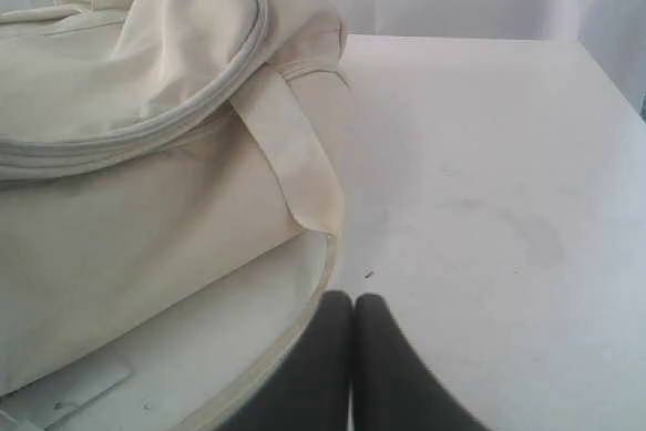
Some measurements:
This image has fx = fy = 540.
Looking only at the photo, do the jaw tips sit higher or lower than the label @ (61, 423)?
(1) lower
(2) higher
(2) higher
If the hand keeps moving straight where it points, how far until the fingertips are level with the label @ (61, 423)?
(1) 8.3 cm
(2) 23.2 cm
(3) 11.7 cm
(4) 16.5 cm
(3) 11.7 cm
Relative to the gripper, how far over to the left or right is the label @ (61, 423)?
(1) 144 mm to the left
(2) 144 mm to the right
(1) 144 mm to the left
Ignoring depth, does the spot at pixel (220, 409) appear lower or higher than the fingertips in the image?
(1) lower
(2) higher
(1) lower
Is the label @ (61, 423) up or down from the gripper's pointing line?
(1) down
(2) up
(1) down
